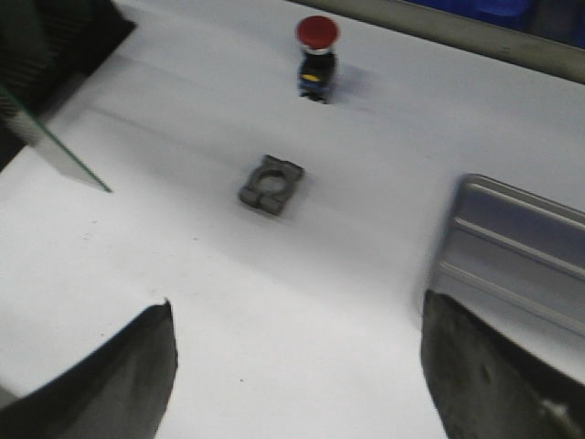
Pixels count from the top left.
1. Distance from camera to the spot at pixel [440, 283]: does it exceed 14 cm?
yes
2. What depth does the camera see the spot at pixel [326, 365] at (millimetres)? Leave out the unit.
335
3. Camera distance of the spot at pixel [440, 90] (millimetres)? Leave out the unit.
462
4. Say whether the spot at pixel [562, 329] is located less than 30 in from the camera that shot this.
yes
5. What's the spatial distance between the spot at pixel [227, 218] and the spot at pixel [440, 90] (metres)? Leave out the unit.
0.254
